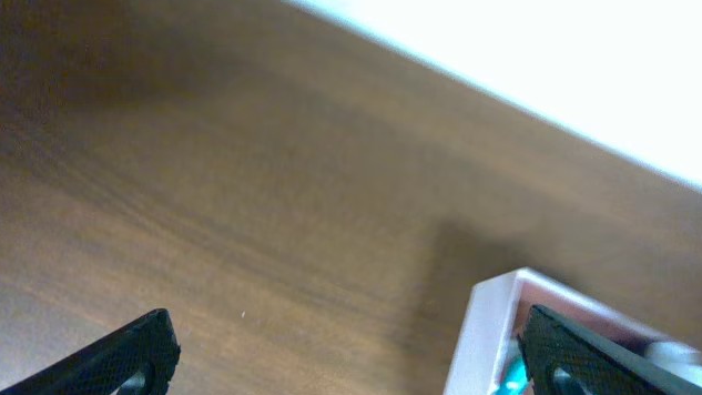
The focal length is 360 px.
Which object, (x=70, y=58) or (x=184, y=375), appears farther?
(x=70, y=58)

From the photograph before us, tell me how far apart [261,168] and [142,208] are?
5.59 inches

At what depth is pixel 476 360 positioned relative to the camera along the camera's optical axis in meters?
0.36

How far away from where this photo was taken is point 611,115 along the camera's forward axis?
53.9 centimetres

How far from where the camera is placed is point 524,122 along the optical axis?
575 mm

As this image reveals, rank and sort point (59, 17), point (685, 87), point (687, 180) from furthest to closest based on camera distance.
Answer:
point (687, 180) → point (59, 17) → point (685, 87)

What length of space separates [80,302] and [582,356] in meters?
0.44

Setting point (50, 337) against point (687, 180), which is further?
point (687, 180)

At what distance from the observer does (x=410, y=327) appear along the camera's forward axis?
410mm

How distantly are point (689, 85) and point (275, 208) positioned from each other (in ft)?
1.82

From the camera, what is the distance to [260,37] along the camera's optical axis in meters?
0.55

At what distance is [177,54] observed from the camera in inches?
19.90

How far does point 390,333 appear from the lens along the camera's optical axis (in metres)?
0.40

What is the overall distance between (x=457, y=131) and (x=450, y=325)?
28.1 centimetres

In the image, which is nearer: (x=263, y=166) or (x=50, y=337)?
(x=50, y=337)

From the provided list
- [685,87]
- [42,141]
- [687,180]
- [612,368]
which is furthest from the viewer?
[687,180]

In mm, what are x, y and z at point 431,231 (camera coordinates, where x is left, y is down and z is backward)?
(-105, 44, -466)

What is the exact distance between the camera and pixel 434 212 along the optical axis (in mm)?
477

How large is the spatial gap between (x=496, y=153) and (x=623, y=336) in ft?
0.91

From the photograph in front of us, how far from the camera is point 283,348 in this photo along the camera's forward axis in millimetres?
378

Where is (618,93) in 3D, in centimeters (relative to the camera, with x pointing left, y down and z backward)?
(-38.1, -14.8, -50.7)

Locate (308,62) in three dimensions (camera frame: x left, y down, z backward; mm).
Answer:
(63, -203, -543)

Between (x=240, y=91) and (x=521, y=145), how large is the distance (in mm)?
427
